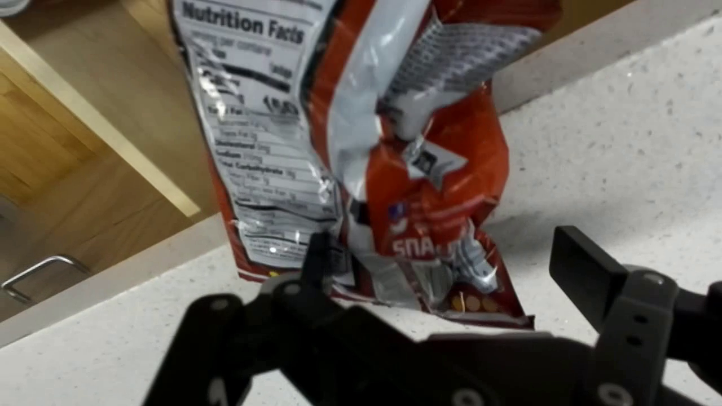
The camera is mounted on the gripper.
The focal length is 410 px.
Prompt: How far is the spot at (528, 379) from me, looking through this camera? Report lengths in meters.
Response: 0.082 meters.

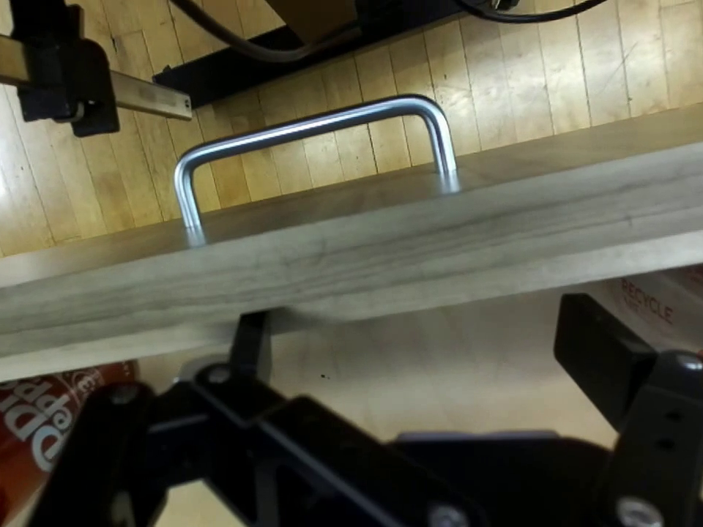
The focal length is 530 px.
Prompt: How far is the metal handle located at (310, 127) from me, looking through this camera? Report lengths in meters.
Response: 0.202 meters.

